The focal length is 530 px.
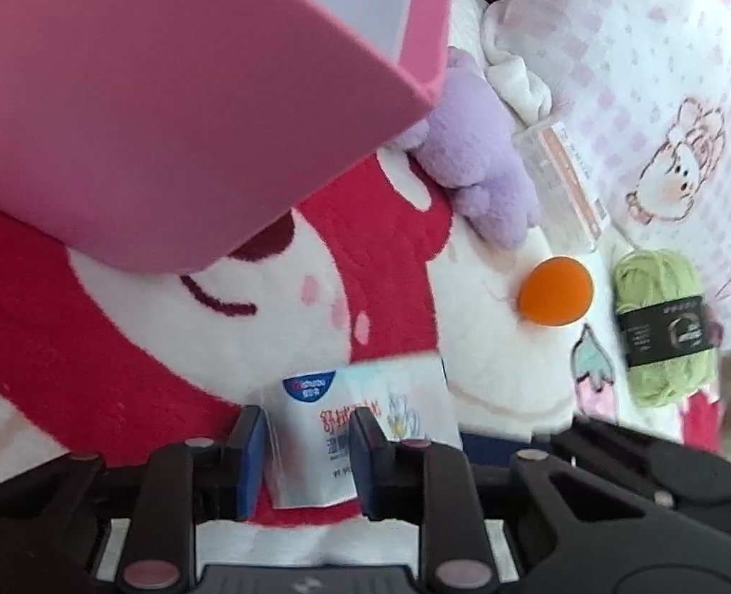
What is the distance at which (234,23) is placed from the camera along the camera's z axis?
62 millimetres

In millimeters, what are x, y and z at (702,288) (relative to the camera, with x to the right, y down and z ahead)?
(356, -10, 480)

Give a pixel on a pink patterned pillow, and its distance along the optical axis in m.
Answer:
(692,70), 0.329 m

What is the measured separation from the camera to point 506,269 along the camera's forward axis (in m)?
0.269

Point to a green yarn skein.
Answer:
(657, 327)

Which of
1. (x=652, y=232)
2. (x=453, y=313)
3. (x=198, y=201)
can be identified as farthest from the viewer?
(x=652, y=232)

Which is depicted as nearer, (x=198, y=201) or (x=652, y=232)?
(x=198, y=201)

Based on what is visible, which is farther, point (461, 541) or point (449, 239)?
point (449, 239)

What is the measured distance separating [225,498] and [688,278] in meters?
0.344

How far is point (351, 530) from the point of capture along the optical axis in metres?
0.162

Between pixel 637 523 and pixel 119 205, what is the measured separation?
0.113 metres

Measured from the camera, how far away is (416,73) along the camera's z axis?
7.8cm

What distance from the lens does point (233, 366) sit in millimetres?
148

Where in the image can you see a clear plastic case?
(564, 185)

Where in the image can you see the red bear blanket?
[29,313]

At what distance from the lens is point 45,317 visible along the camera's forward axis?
0.375ft

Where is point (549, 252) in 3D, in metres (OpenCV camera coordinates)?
(0.111, -0.027, 0.307)

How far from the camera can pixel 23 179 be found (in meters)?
0.098

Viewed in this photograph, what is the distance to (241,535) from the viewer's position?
0.134 meters

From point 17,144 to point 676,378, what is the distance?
37.4cm

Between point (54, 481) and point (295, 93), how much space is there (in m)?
0.076
